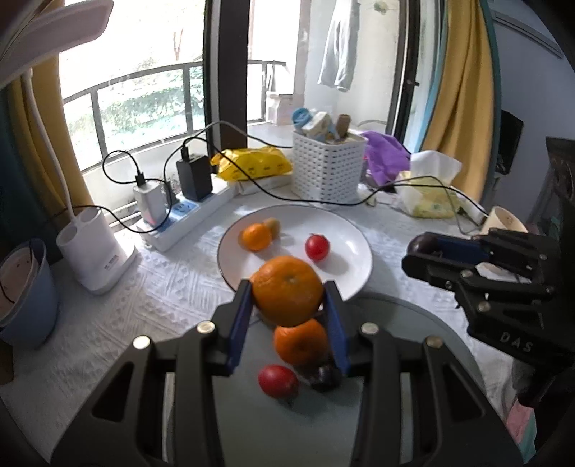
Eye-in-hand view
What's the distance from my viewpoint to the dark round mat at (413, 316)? about 204 mm
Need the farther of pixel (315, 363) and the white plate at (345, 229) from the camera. the white plate at (345, 229)
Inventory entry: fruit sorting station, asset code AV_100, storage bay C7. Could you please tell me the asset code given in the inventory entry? AV_100
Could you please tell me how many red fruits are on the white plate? One
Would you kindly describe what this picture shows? A gripper holds an orange fruit above a table with more fruit on a plate and a dark round mat, while a black robot arm reaches in from the right near some windows.
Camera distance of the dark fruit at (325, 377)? about 143 mm
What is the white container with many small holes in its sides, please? A basket
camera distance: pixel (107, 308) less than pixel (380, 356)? no
